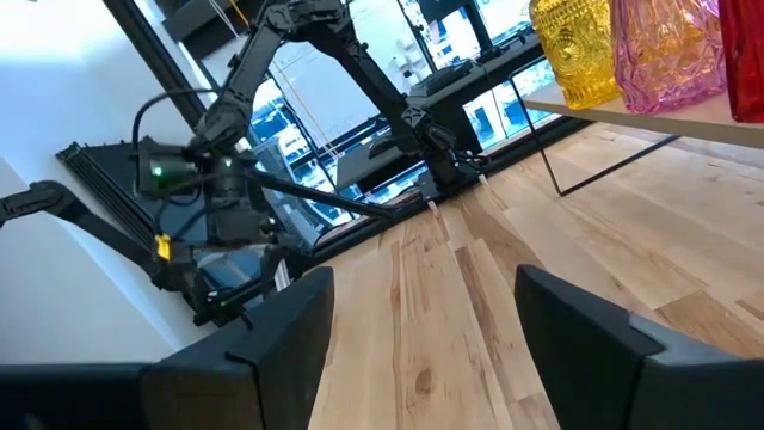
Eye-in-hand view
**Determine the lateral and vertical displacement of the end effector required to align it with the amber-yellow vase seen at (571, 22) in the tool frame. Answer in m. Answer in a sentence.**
It's 0.14 m to the right and 0.09 m up.

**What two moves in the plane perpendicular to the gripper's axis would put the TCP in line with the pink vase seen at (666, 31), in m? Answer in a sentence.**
To line the gripper up with the pink vase seen at (666, 31) in its own frame, it should move 0.15 m to the right and 0.08 m up.

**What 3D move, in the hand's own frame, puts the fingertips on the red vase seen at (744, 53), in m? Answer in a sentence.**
In the end effector's own frame, reaching the red vase seen at (744, 53) takes a move of 0.15 m to the right, 0.06 m up and 0.09 m forward.

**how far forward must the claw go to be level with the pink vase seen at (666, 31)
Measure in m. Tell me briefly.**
0.15 m.

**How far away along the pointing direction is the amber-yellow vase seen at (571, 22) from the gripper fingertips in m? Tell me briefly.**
Roughly 0.25 m.

